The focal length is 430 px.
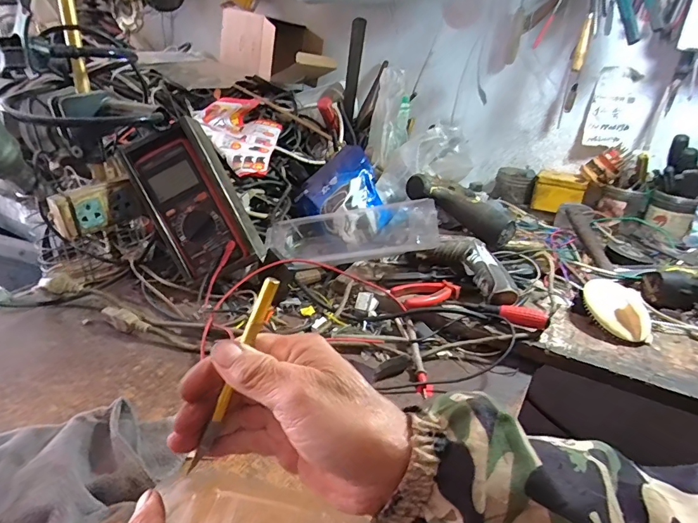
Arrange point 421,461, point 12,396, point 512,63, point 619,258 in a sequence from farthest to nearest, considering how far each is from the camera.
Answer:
point 512,63 > point 619,258 > point 12,396 > point 421,461

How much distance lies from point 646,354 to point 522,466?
40.1cm

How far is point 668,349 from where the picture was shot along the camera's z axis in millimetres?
540

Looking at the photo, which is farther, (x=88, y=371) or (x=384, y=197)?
(x=384, y=197)

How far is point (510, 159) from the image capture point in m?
1.100

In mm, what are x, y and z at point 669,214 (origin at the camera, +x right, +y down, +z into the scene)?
(655, -95, 878)

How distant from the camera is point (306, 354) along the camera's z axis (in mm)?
244

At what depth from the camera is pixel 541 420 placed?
0.538m

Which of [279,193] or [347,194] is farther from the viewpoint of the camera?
[279,193]

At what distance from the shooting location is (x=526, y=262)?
0.657 meters

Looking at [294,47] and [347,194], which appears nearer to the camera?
[347,194]

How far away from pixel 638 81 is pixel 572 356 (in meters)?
0.906

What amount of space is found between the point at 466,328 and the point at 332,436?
381mm

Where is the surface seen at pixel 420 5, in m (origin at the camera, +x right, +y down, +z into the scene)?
(0.165, -0.593, 0.995)

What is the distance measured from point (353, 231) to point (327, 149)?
0.350 metres

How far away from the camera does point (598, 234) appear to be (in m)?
0.903

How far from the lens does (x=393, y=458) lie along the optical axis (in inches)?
8.36

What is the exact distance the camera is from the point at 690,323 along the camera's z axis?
58.6 centimetres

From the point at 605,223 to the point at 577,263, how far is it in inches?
9.90

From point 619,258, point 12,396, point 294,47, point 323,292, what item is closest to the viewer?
point 12,396

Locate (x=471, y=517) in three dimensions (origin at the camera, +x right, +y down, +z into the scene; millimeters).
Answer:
(57, 120, 201)

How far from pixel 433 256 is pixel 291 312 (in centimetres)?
22.4

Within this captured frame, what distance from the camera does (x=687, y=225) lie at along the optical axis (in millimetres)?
860
